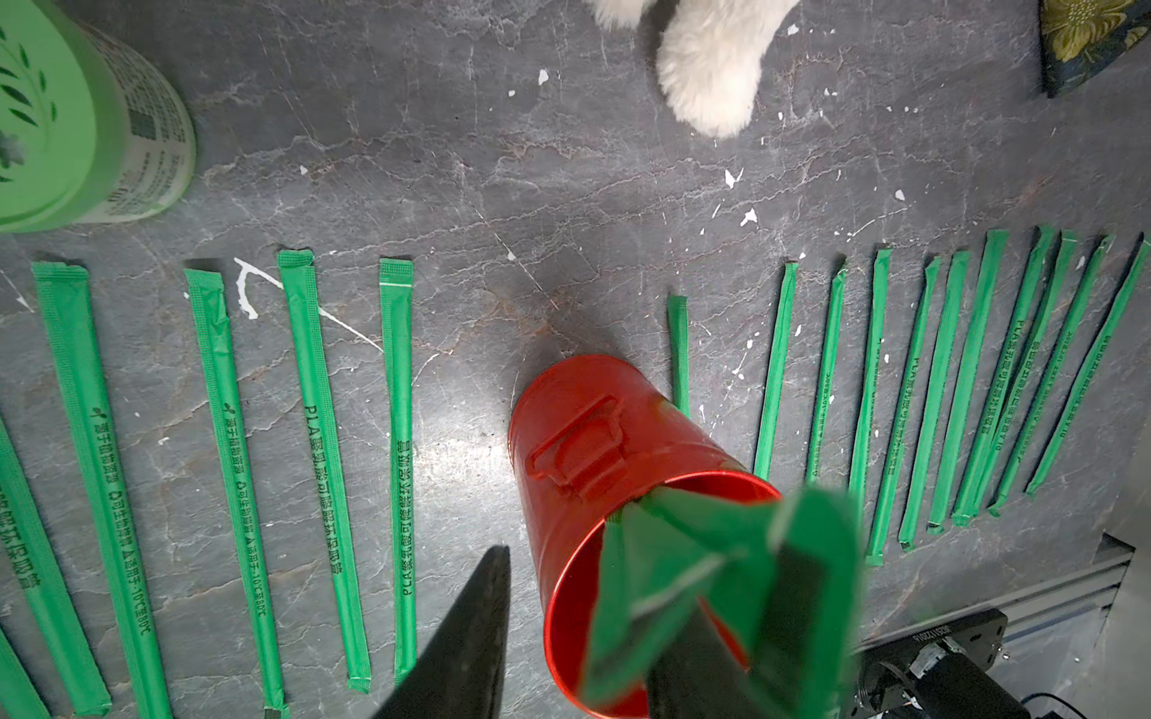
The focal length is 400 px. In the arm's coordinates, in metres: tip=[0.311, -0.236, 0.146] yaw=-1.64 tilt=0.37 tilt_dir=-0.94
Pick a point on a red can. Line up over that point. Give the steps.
Red can: at (601, 440)
Spot straight below the gripper: (505, 387)
Offset right in the picture ≈ 0.025 m
Offset up in the picture ≈ 0.005 m (measured in the arm's xy plane; from this camera angle, the point appears below the landing spot)
Picture right, in the arm's axes = (cos(yaw), sin(yaw)) = (cos(-1.64), sin(-1.64)) = (-0.069, -0.998)
Picture up, in the arm's axes = (-sin(yaw), cos(yaw)) = (0.998, -0.069)
Move = offset right · picture right + offset up · picture up = 0.025 · (-0.069, -0.998) + 0.005 · (0.998, -0.069) = (0.003, -0.025) m
Goal = tip + move = (0.311, -0.236) + (0.003, -0.025) = (0.314, -0.261) m
Length of the move = √(0.003² + (-0.025)²) = 0.025 m
Already lined up (within 0.02 m)? 0.025 ≥ 0.02, so no
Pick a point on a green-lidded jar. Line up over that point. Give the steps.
Green-lidded jar: at (98, 138)
Spot straight below the gripper: (505, 387)
Offset right in the picture ≈ -0.119 m
Offset up in the picture ≈ 0.098 m
Picture right, in the arm's axes = (cos(yaw), sin(yaw)) = (cos(-1.64), sin(-1.64)) = (-0.069, -0.998)
Picture up, in the arm's axes = (-sin(yaw), cos(yaw)) = (0.998, -0.069)
Move = offset right · picture right + offset up · picture up = -0.119 · (-0.069, -0.998) + 0.098 · (0.998, -0.069) = (0.106, 0.112) m
Goal = tip + move = (0.311, -0.236) + (0.106, 0.112) = (0.417, -0.124) m
Length of the move = √(0.106² + 0.112²) = 0.154 m
Already lined up (within 0.02 m)? 0.154 ≥ 0.02, so no
